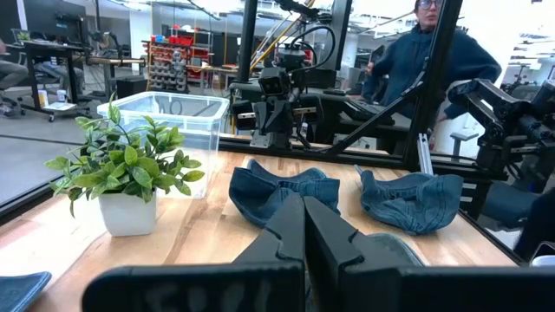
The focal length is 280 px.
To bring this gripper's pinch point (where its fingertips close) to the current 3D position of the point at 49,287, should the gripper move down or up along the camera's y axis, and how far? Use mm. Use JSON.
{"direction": "down", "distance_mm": 115}

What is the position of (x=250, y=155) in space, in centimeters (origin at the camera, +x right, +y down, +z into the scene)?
(-7.7, -0.7, 72.6)

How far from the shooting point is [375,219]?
50.5cm

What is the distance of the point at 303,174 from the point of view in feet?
1.753

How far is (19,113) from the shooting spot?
9.914 ft

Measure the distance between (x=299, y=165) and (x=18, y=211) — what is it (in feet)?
1.732

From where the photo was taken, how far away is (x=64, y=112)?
301.2 cm

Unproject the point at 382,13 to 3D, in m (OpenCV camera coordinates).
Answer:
(1.244, -1.750, 3.367)

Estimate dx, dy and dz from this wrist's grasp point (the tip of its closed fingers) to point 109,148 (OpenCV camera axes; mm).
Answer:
(-216, -31, 228)

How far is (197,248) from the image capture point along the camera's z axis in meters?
0.372

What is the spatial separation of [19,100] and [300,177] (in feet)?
12.848

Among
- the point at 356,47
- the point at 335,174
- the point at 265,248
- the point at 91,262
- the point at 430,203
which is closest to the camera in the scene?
the point at 265,248

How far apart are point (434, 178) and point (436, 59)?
1.127 ft

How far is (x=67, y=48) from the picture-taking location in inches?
116.16

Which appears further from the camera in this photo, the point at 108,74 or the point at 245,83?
the point at 108,74

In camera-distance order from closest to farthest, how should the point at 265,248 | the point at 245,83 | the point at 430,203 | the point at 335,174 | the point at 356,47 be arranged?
the point at 265,248
the point at 430,203
the point at 335,174
the point at 245,83
the point at 356,47

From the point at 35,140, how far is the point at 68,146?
0.314 m

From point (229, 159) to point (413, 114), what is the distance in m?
0.495

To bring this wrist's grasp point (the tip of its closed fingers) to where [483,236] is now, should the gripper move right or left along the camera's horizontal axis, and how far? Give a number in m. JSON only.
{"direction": "right", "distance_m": 0.347}

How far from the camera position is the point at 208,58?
12.799 feet

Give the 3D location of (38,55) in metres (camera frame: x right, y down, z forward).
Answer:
(-2.520, -1.068, 2.899)

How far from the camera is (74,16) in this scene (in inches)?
113.01

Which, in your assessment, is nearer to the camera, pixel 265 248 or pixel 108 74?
pixel 265 248

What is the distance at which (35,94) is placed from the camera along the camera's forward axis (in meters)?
2.973

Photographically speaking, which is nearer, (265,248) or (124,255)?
(265,248)

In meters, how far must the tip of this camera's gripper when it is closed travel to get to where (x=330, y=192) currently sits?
0.359

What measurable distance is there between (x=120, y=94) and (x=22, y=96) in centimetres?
107.9
